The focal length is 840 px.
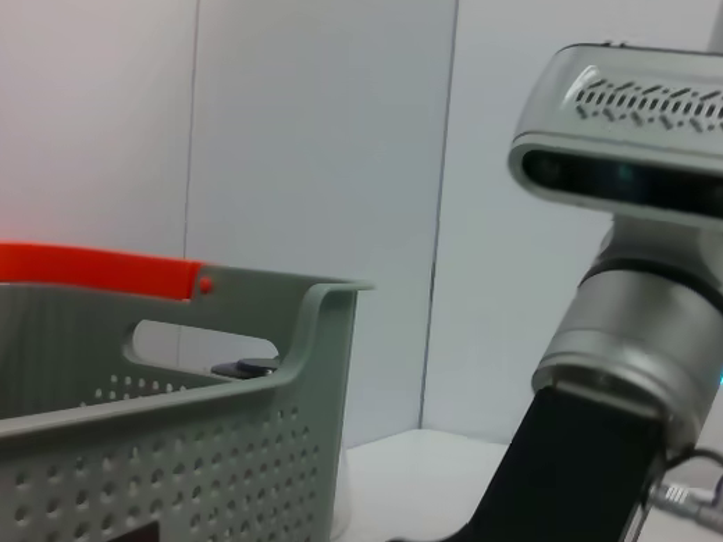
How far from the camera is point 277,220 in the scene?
71.4 centimetres

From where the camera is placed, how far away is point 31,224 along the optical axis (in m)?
0.525

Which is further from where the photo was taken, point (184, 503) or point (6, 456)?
point (184, 503)

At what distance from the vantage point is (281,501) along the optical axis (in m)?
0.351

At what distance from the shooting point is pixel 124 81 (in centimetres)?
57.4

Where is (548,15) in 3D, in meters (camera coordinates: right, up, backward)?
(0.189, 0.258, -0.868)

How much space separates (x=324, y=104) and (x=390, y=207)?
0.479 ft

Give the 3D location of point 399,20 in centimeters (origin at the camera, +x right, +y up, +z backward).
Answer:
(3.7, 24.4, -83.3)

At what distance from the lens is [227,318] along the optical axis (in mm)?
471

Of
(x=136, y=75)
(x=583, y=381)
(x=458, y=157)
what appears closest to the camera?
(x=583, y=381)

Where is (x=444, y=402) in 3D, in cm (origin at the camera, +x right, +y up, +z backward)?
(9.3, -14.7, -94.2)

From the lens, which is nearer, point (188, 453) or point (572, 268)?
point (188, 453)

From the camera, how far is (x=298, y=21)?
0.711m

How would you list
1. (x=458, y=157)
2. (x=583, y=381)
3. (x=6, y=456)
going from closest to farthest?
(x=6, y=456) < (x=583, y=381) < (x=458, y=157)

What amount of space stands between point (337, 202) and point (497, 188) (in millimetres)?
207

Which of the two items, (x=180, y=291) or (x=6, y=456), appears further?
(x=180, y=291)

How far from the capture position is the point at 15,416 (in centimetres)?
51.0

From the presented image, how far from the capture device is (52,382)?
0.512 m

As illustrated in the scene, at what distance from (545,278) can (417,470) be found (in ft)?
0.811

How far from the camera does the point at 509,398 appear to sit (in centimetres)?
90.5

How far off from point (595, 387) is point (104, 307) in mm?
314

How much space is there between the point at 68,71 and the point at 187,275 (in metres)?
0.161

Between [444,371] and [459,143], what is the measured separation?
0.826 feet
